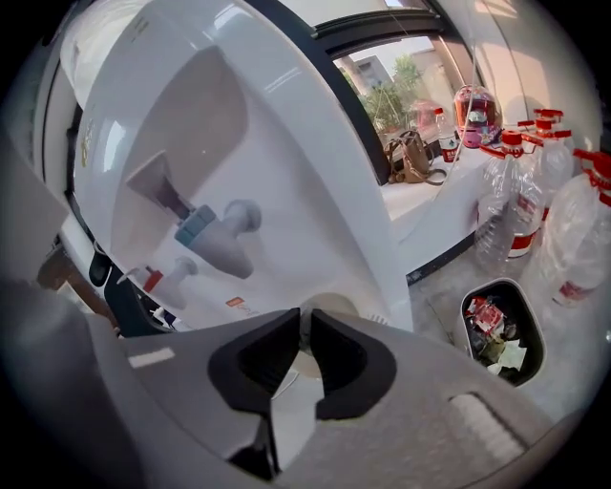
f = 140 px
farther from camera: the surface at (373, 131) than the blue tap near (214, 224)? (yes/no) yes
If I'm looking through this camera, how far away is the surface at (415, 134)? Measure in centimetres. Number only. 37.0
Quick one: depth of the surface at (212, 346)? Measure in centimetres. Number only. 4.6
is the surface at (375, 214) behind the surface at (199, 284) depth-wise
(yes/no) no
how far past the surface at (240, 332) is the surface at (272, 194), depth-wise
Measure in centimetres. Number only. 3.6
Estimate the real-world distance between the blue tap near (214, 224) and the surface at (240, 332). Measure in centimetres. Number only. 5.6
